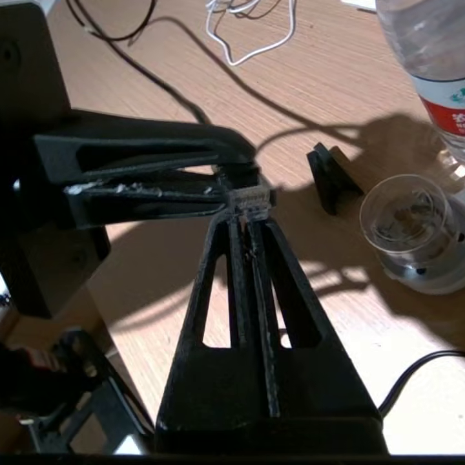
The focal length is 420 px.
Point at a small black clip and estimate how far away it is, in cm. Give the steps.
Position in the image: (332, 181)
Edges: (316, 189), (341, 167)
Span in pixels = sqrt((341 - 316)^2 + (189 - 167)^2) = 33 px
Actual span: about 2.6 cm
Distance = focal length * actual span / span in pixels = 420 * 2.6 / 33 = 33.1 cm
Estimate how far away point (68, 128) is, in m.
0.141
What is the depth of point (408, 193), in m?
0.230
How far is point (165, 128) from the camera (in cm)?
13.9
